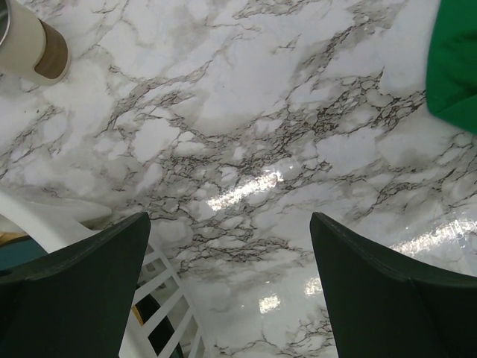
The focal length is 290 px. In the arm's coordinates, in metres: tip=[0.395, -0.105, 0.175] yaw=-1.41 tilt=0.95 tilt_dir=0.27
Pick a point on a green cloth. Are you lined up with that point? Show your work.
Green cloth: at (451, 85)
Where the gripper would land if it went straight down: (257, 210)
Error right in the image ≈ 0.186 m
Error up in the image ≈ 0.117 m
Image right, in the arm's axes = (cos(yaw), sin(yaw)) = (cos(-1.41), sin(-1.41)) = (0.160, -0.987)
Image up, in the arm's axes = (-sin(yaw), cos(yaw)) = (0.987, 0.160)
Move = error right × image right + error up × image up = 0.186 × (0.160, -0.987) + 0.117 × (0.987, 0.160) = (0.145, -0.165) m
New position = tip + move = (0.395, -0.105) + (0.145, -0.165) = (0.540, -0.270) m
Length of the move = √(0.145² + (-0.165)²) = 0.220 m
Lined up (within 0.02 m)? 0.220 ≥ 0.02, so no
